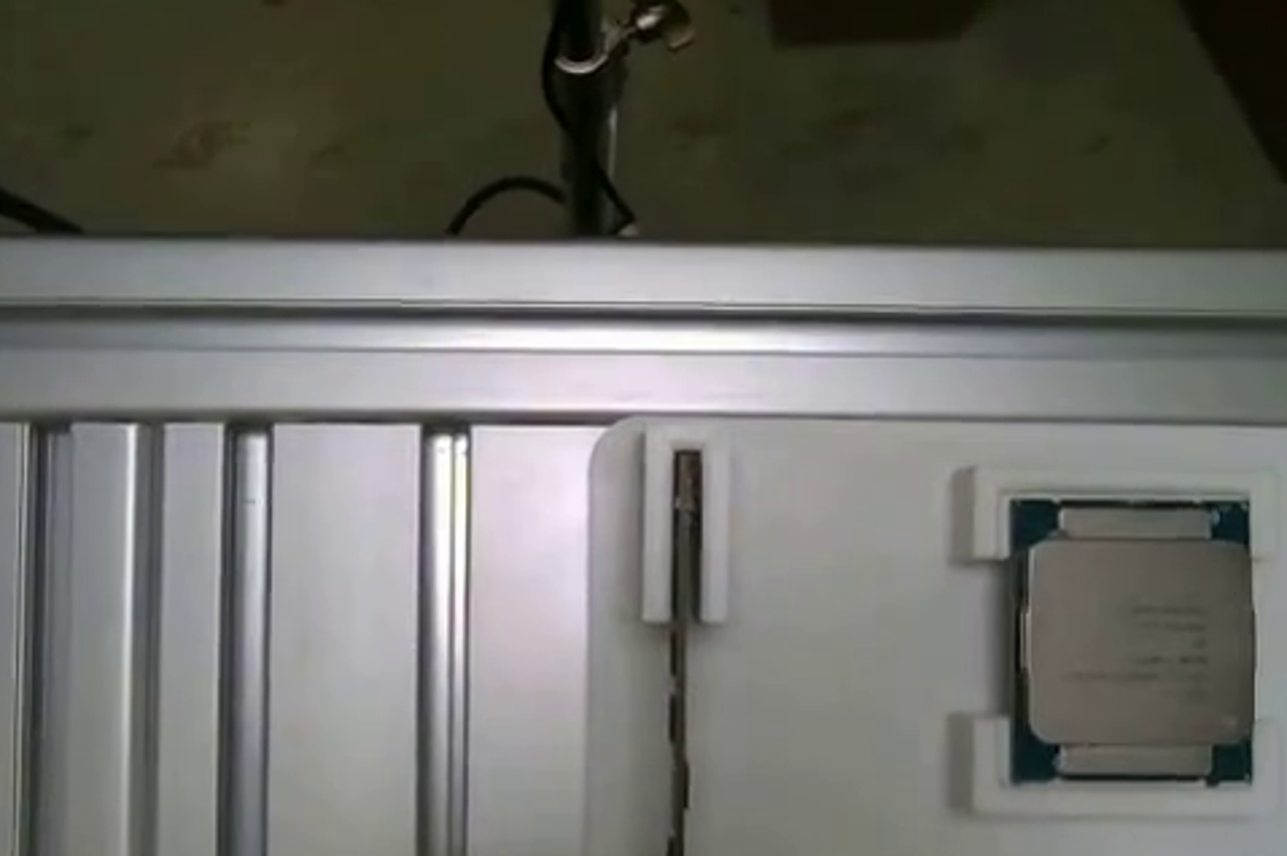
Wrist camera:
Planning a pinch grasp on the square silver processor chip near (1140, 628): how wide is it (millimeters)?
43 mm.
